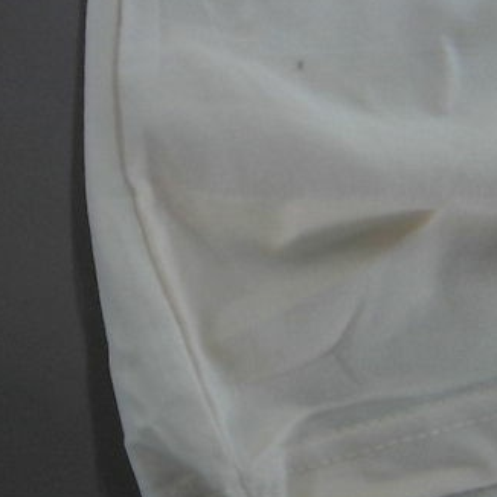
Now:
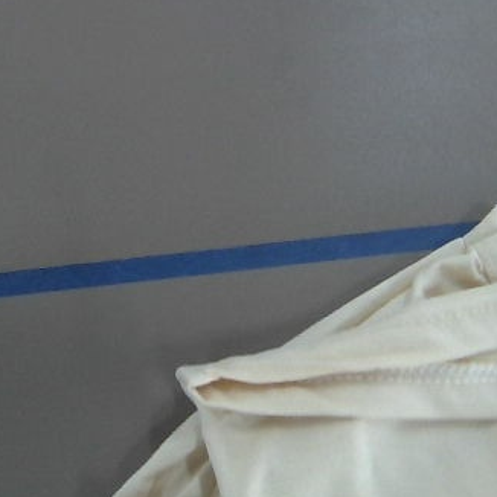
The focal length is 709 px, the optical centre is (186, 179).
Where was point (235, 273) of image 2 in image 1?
out of view
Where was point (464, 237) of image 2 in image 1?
out of view
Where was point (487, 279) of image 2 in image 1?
out of view
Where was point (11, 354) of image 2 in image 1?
out of view
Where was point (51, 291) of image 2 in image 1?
out of view
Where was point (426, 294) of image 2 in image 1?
out of view
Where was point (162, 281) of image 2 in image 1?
out of view
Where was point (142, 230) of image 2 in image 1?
out of view
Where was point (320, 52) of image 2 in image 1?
out of view
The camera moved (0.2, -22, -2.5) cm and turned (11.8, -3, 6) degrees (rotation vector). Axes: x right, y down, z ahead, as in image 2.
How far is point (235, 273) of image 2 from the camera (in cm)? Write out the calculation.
In image 1: out of view, so can't triangulate
Depth by eye ≈ 28.2 cm
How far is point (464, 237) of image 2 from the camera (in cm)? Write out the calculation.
In image 1: out of view, so can't triangulate
Depth by eye ≈ 28.7 cm
